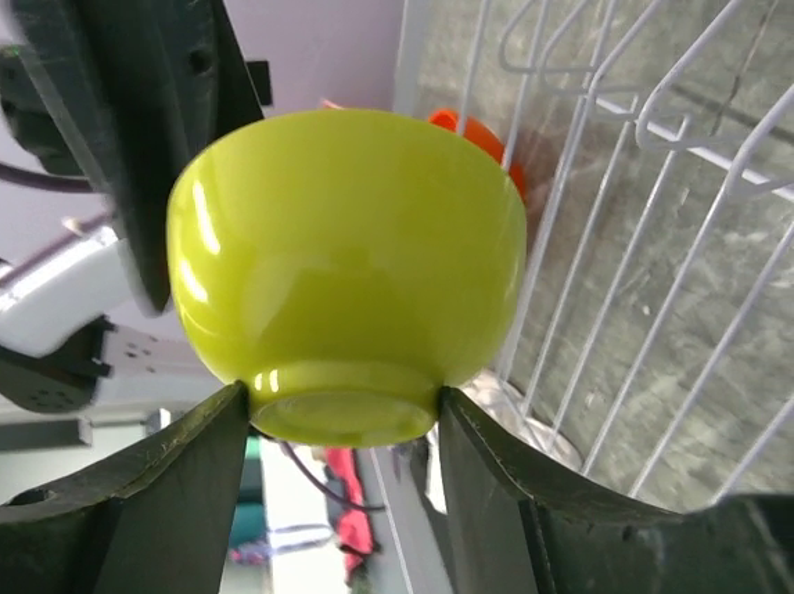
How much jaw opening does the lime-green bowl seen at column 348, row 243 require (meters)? 0.095 meters
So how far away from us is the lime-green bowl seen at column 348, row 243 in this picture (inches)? 4.8 inches
